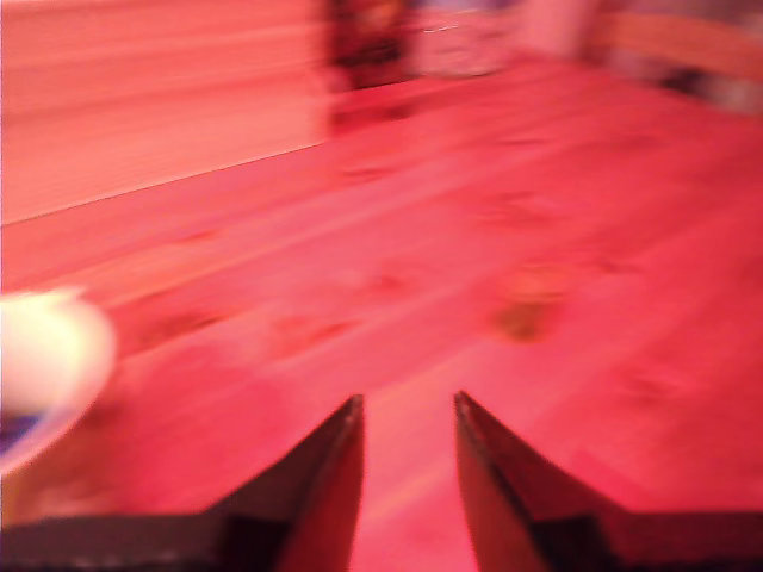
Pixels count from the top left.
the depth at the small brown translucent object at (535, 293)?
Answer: Maybe 32.4 centimeters.
